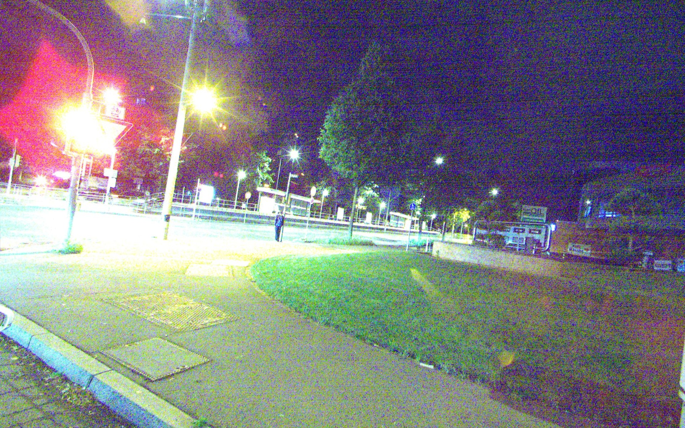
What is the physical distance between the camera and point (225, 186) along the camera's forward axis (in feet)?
189

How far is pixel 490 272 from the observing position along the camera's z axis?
6872 millimetres

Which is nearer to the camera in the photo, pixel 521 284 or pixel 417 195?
pixel 521 284

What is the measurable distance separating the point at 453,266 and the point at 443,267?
273 mm

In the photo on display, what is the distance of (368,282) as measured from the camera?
6.54 meters

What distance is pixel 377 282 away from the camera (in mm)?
6509

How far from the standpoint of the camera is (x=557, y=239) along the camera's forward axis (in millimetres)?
57002

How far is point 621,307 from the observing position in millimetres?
5700

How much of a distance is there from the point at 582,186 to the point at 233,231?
56007 mm

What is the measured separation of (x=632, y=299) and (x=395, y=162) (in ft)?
59.8

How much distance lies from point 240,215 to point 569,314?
40295 mm

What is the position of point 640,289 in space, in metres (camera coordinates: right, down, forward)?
(6.23, 1.32, 7.39)

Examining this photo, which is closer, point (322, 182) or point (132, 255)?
point (132, 255)

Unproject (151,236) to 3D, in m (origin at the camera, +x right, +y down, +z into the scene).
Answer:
(-8.31, 0.55, 15.20)

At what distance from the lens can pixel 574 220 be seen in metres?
56.4

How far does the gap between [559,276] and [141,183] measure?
66.8m

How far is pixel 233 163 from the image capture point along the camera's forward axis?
54502mm

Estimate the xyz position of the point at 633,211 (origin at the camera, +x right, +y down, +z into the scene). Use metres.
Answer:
(8.93, -0.35, 10.85)

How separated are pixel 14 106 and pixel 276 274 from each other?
166ft

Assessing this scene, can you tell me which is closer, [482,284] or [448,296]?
[448,296]

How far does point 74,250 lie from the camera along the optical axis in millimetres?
8392

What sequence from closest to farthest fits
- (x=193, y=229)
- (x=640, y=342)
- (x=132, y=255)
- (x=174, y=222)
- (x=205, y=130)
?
(x=640, y=342)
(x=132, y=255)
(x=193, y=229)
(x=174, y=222)
(x=205, y=130)

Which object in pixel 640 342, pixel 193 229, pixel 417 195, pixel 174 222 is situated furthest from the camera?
pixel 417 195
